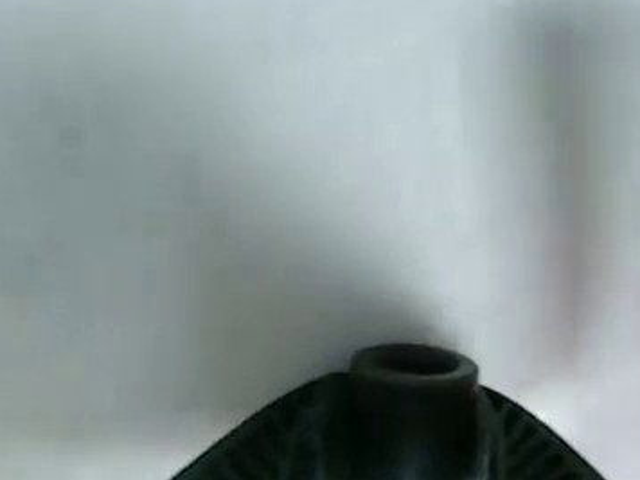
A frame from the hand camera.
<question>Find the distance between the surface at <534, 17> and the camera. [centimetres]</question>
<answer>The camera is 11.7 centimetres from the surface at <534, 17>.</answer>
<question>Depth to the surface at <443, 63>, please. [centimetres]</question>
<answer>Maybe 11.6 centimetres.</answer>
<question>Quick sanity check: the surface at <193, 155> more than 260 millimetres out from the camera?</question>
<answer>no</answer>
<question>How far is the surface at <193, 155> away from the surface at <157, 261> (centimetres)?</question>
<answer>Just about 1.6 centimetres.</answer>
